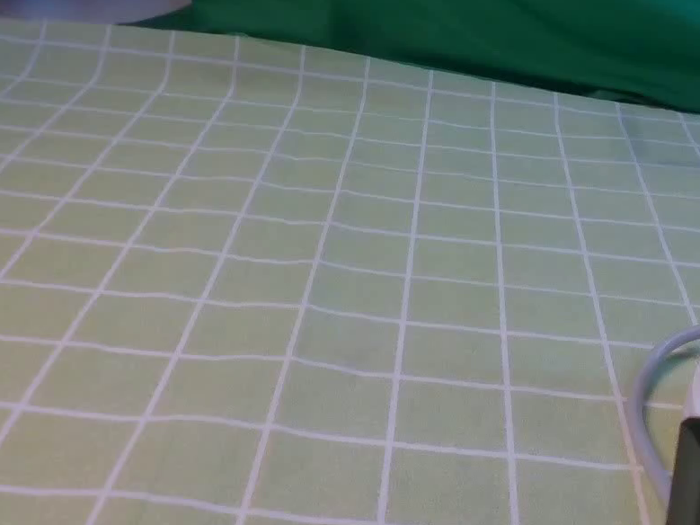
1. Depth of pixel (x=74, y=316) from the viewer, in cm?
38.7 cm
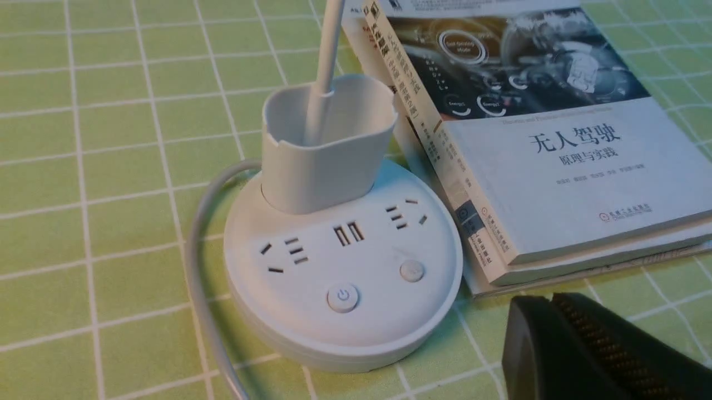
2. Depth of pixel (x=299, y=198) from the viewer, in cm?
26.7 cm
